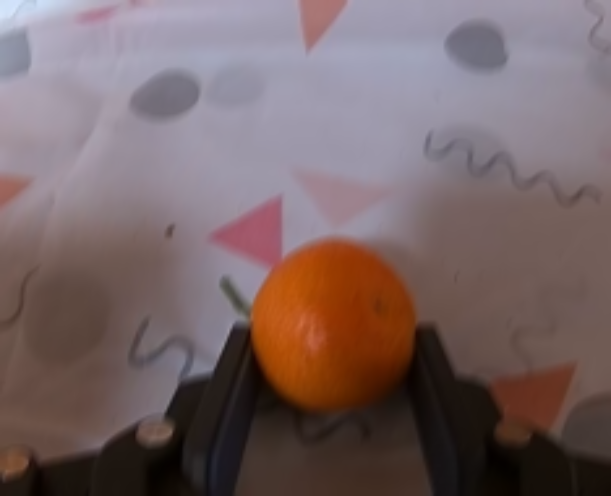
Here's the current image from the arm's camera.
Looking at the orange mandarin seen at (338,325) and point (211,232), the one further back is point (211,232).
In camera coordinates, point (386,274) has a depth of 10.9 cm.
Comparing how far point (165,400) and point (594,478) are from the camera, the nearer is point (594,478).
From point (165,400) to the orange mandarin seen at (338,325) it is 5.0 cm.
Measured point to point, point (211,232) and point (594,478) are 12.1 cm apart.
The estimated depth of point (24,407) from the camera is 11.3 cm.
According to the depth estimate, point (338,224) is 14.8 cm from the camera.
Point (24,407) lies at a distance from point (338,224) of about 10.7 cm.
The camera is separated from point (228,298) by 13.4 cm.
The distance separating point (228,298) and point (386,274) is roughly 4.8 cm.
